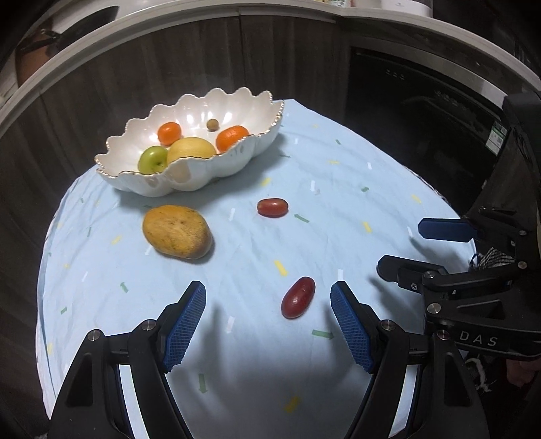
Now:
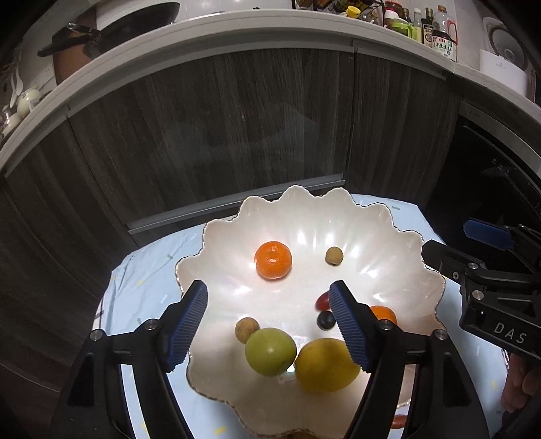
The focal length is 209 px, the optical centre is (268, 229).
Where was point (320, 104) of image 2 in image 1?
[215, 55]
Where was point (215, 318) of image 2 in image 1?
[127, 166]
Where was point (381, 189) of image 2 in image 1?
hidden
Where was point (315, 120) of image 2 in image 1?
[213, 68]
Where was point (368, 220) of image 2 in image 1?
[234, 100]
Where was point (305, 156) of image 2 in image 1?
hidden
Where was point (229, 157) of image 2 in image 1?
[152, 103]
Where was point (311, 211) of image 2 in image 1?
[196, 106]
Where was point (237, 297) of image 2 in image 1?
hidden
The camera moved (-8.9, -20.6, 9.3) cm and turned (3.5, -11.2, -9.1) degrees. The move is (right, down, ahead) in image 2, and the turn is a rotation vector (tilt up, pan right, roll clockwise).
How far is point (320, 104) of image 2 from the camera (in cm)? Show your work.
Match in image 1: (215, 55)
Lens distortion: too large to triangulate
Estimated depth: about 35.2 cm
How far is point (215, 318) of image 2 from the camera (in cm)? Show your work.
Match in image 1: (127, 166)
Lens distortion: too large to triangulate
Estimated depth: about 20.4 cm
